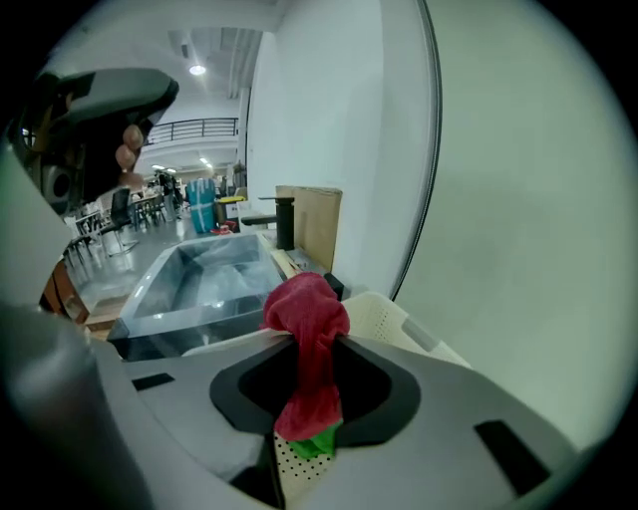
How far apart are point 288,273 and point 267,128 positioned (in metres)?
1.196

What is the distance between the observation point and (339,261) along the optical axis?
388mm

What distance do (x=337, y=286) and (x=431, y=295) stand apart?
293 millimetres

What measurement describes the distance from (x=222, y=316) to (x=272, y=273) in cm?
23.0

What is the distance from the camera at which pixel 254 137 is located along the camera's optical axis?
1.379m

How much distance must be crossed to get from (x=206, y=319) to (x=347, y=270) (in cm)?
31.3

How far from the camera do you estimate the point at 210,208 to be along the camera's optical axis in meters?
2.022

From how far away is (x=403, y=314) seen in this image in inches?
9.80

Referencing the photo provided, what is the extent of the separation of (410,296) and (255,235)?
642 mm

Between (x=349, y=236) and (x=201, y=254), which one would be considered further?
(x=201, y=254)

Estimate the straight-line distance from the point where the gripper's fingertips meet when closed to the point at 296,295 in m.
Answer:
0.028

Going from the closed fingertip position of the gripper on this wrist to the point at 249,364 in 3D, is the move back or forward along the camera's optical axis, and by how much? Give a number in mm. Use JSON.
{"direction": "back", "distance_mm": 47}

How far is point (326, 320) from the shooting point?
4.03 inches

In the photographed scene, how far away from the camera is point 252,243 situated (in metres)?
0.629

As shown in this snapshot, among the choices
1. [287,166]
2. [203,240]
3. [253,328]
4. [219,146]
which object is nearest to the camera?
[253,328]

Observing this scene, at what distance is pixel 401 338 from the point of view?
0.253 m

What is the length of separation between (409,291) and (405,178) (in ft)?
1.104

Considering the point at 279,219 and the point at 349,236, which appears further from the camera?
the point at 279,219

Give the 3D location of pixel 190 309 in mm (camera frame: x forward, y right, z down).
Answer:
(221, -241, 94)

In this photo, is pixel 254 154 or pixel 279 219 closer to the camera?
pixel 279 219

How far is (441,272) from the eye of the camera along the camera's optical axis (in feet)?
1.131

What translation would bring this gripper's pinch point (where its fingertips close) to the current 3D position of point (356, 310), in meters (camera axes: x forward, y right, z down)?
(0.184, 0.080, 0.051)

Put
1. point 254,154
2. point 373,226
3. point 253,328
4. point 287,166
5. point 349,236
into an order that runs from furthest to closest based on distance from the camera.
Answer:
point 254,154 > point 287,166 > point 349,236 > point 373,226 > point 253,328

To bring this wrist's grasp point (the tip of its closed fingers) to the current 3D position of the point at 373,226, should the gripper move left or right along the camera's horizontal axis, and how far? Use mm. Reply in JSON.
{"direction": "right", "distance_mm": 116}

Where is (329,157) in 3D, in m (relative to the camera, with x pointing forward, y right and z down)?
(0.380, 0.026, -0.288)

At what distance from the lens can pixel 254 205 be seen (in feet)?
5.667

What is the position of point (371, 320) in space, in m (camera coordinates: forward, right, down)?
(0.311, 0.113, 0.136)
